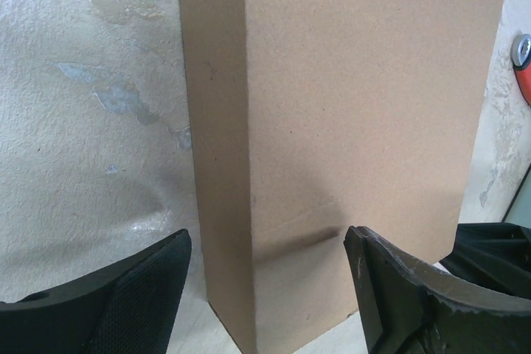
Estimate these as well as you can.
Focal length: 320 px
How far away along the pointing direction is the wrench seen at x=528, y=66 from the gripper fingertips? 26.8 centimetres.
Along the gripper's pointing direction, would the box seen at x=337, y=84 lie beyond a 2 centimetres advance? Yes.
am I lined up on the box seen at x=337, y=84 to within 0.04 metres No.
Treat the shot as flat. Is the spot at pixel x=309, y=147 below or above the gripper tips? Above.
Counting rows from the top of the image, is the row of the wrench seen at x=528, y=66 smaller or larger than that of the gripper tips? Smaller.
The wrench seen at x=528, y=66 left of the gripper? No.
